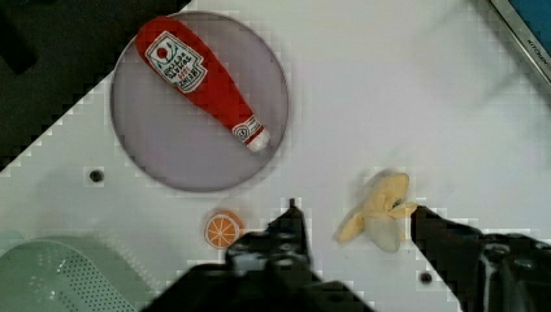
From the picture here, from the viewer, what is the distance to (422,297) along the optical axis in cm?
55.6

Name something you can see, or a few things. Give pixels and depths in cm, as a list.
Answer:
- banana (380, 211): 53.9 cm

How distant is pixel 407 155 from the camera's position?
553mm

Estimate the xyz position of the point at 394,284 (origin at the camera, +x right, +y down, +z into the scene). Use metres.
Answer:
(0.155, 0.183, 0.555)

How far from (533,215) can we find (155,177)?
520 mm

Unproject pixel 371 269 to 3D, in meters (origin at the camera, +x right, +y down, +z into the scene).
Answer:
(0.123, 0.163, 0.554)

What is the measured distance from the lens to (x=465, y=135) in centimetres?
55.7

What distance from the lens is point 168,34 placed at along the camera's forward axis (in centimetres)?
48.4

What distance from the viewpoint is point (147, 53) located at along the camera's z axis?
0.485 m

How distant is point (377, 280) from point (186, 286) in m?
0.502

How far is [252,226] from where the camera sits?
1.777 ft

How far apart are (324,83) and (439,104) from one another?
0.163m

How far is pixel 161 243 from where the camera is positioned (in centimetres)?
54.2

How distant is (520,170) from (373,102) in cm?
22.7

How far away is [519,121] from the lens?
559 millimetres
